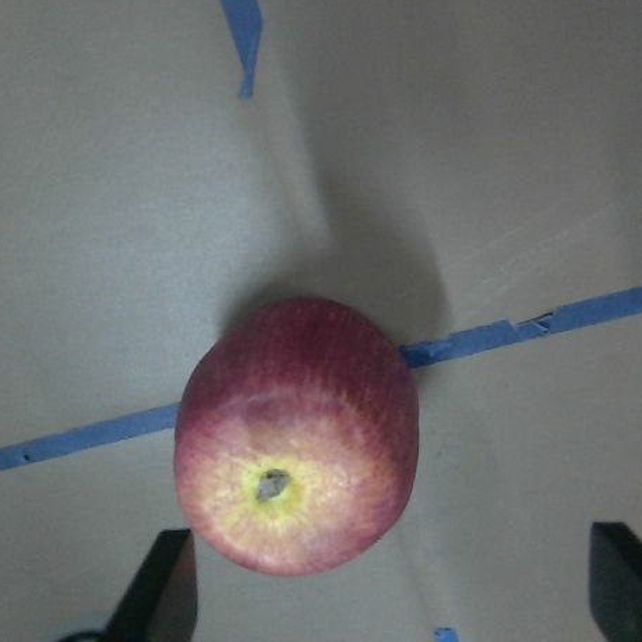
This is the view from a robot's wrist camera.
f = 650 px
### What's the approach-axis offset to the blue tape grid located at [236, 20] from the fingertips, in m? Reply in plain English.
Along the tool axis, the blue tape grid located at [236, 20] sits beyond the tool tip by 0.038 meters.

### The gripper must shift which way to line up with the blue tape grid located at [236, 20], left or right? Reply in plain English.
The blue tape grid located at [236, 20] lies to the gripper's left.

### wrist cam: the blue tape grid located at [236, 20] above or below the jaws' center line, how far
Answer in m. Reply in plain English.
The up/down offset of the blue tape grid located at [236, 20] from the tool axis, in the gripper frame, is 0.135 meters up.

